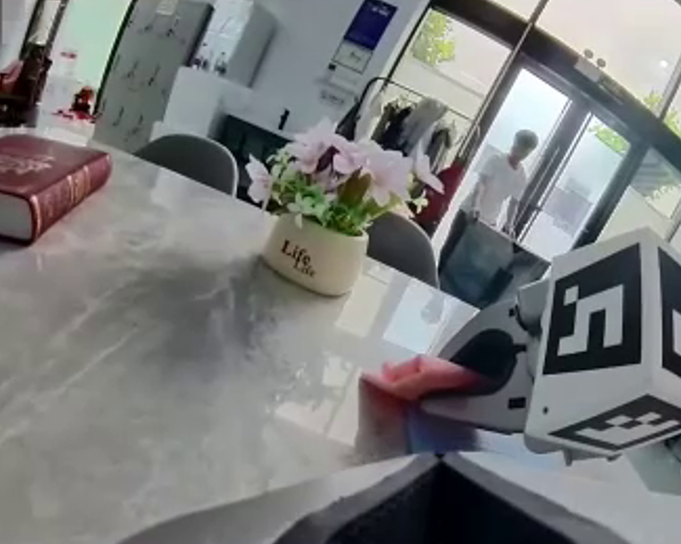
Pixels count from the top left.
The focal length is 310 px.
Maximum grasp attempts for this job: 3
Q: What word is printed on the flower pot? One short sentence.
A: The word "Life" is printed on the pot.
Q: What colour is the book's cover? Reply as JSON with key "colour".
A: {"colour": "dark red"}
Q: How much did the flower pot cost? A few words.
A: Can't tell from the photo.
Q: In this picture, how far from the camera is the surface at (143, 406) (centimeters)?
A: about 18 centimeters
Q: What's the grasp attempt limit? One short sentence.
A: The limit is 3 grasp attempts.
